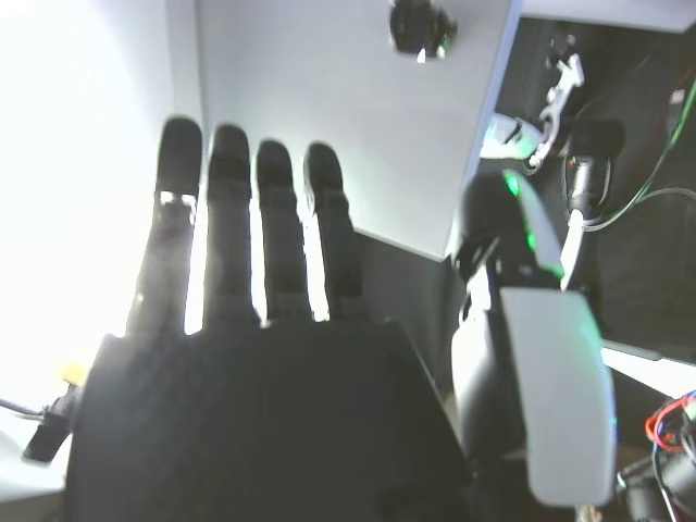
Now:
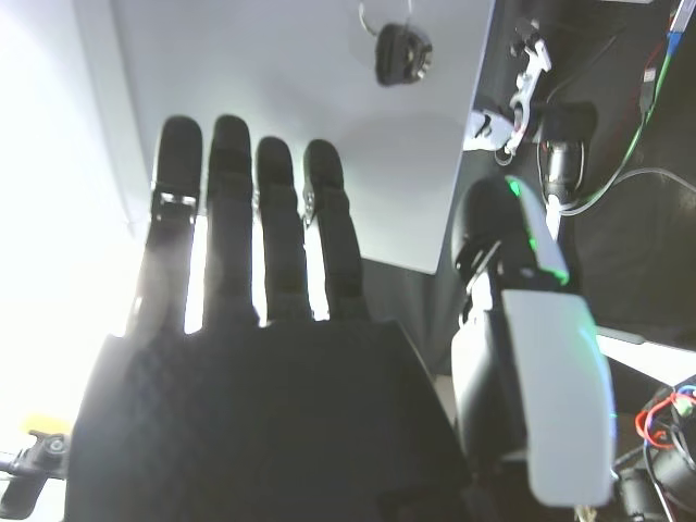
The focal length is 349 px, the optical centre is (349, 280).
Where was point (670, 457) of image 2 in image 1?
[679, 462]
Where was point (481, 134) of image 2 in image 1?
[510, 141]
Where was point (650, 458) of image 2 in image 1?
[659, 465]
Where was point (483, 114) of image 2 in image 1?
[514, 121]
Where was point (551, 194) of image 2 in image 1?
[575, 209]
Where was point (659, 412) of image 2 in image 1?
[669, 417]
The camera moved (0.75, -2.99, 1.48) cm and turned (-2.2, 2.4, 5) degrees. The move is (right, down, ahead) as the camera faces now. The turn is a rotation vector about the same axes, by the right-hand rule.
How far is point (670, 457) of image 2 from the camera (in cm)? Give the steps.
Same point in image 1: (679, 462)
Lens distortion: too large to triangulate
Depth by eye ≈ 25.8 cm
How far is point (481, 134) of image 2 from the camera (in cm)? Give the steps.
Same point in image 1: (510, 141)
Lens distortion: small
Corrected for the turn = (510, 141) rotated by (2.2, -2.4, -5) degrees = (482, 115)
Parallax in y = 115 - 134 = -19 px
Pixels from centre = 115 - 280 = -165 px
Depth = (focal length · move down - pixels from centre · move ahead) / parallax = (349 · (-2.99) - (-165) · 1.48) / (-19) = (-1043.51 - (-244.2)) / (-19) = -799.31 / (-19) = 42.1 cm
